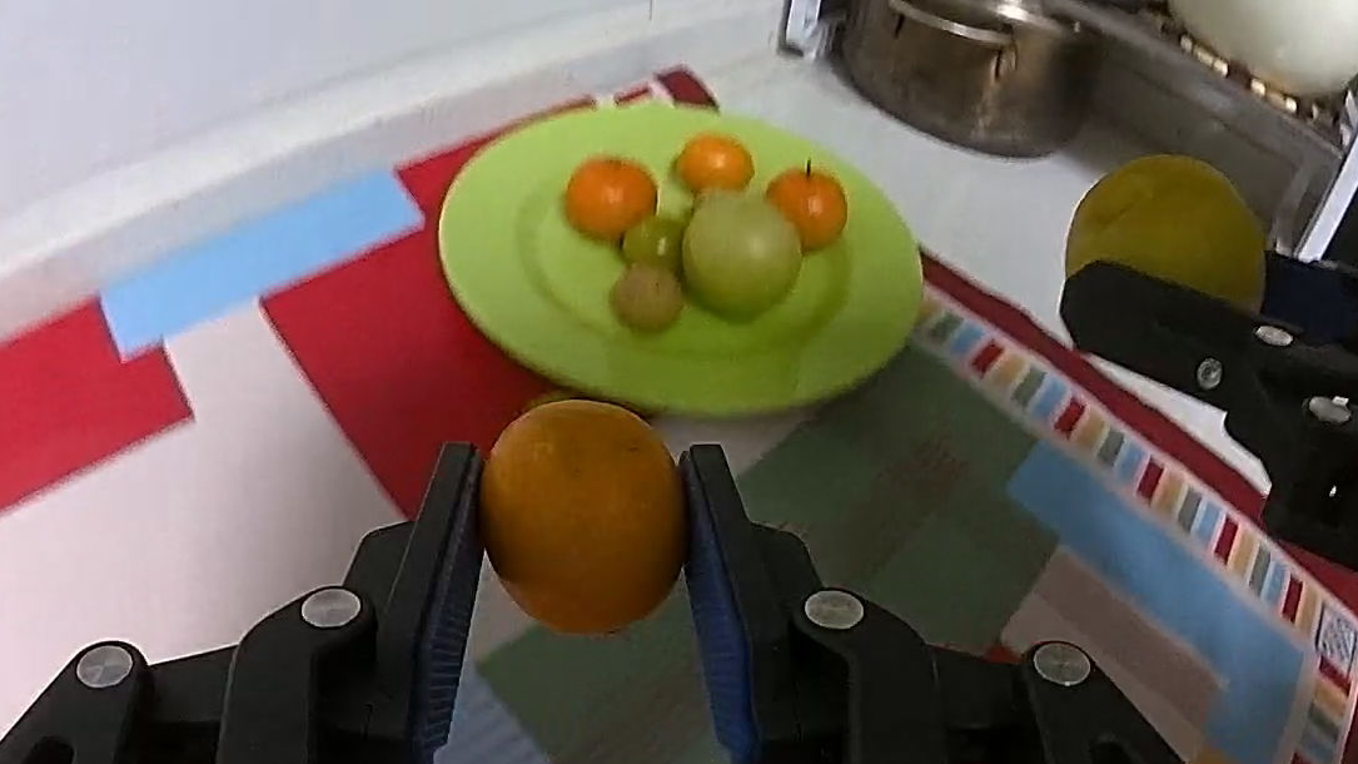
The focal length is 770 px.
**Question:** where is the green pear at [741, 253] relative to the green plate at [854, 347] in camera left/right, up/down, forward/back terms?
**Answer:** Left by 4.7 cm, up by 3.8 cm and forward by 0.1 cm.

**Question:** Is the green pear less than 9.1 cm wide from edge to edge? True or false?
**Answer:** True.

